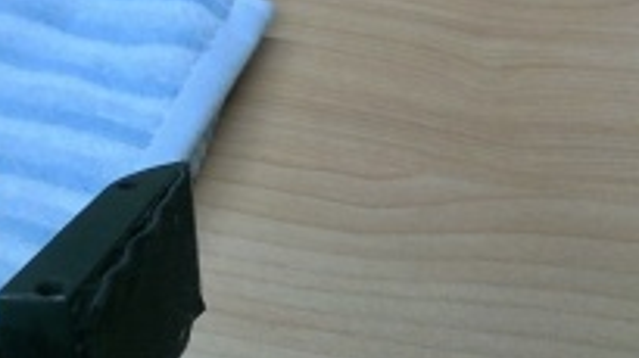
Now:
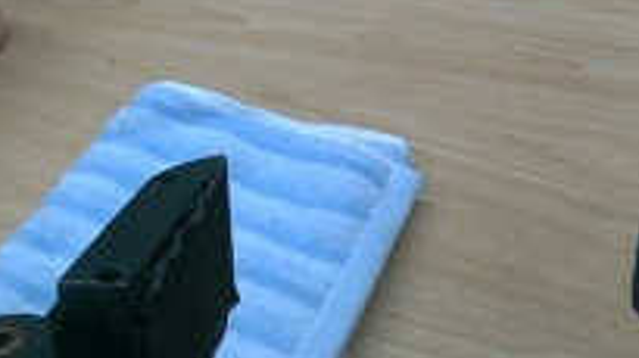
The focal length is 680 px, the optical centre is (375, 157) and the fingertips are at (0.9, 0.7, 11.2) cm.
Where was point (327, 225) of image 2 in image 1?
[157, 60]
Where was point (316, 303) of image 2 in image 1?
[141, 141]
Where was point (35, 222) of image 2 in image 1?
out of view
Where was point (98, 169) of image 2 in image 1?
out of view
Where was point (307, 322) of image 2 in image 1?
[131, 161]
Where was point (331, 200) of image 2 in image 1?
[162, 33]
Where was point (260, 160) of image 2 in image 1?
[83, 3]
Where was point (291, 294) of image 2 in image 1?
[111, 135]
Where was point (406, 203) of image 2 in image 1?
[253, 34]
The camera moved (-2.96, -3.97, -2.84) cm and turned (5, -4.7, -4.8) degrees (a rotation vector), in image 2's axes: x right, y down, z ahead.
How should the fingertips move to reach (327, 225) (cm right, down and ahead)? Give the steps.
Match in image 1: (157, 60)
Lens distortion: small
Without the rotation = (157, 60) rotated by (-5, 4.7, 4.8) degrees = (225, 106)
Shift in y = 106 − 225 = -119 px
Pixels from centre = 106 − 157 = -51 px
Depth = (focal length × move down − pixels from centre × move ahead) / shift = (680 × (-3.97) − (-51) × (-2.84)) / (-119) = (-2699.6 − 144.84) / (-119) = -2844.44 / (-119) = 23.9 cm
Right of the camera = (x − centre x) × depth / focal length = (327 − 375) × 23.9 / 680 = -1.7 cm
Down from the camera = (y − centre y) × depth / focal length = (225 − 157) × 23.9 / 680 = 2.4 cm
From the fingertips = (right, down, depth) − fingertips = (-1.7, 2.4, 23.9) − (0.9, 0.7, 11.2) = (-2.6, 1.7, 12.7) cm
Is that point where the fingertips would close? no
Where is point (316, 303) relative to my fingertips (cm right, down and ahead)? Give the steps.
Match in image 1: (141, 141)
Lens distortion: small
Without the rotation = (141, 141) rotated by (-5, 4.7, 4.8) degrees = (201, 183)
Shift in y = 183 − 303 = -120 px
Pixels from centre = 183 − 157 = 26 px
Depth = (focal length × move down − pixels from centre × move ahead) / shift = (680 × (-3.97) − 26 × (-2.84)) / (-120) = (-2699.6 − (-73.84)) / (-120) = -2625.76 / (-120) = 21.9 cm
Right of the camera = (x − centre x) × depth / focal length = (316 − 375) × 21.9 / 680 = -1.9 cm
Down from the camera = (y − centre y) × depth / focal length = (303 − 157) × 21.9 / 680 = 4.7 cm
From the fingertips = (right, down, depth) − fingertips = (-1.9, 4.7, 21.9) − (0.9, 0.7, 11.2) = (-2.8, 4.0, 10.7) cm
Is that point where the fingertips would close? no
